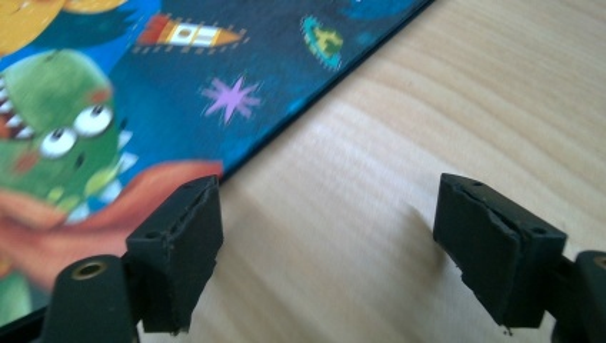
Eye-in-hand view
Which of the two, the point at (156,242) or the point at (303,43), is further from the camera?
The point at (303,43).
What's nearer the camera in this picture, the point at (250,182) or the point at (180,225)?
The point at (180,225).
What's the spatial distance between the point at (180,225) and the point at (156,242)? Give it in centimetres.
~0.8 cm.
How much distance separates the camera from the point at (279,112)? Give it in centimetres.
~12.3 cm.
Report the depth value at the point at (269,242). Give it in centimetres.
~10.3 cm.
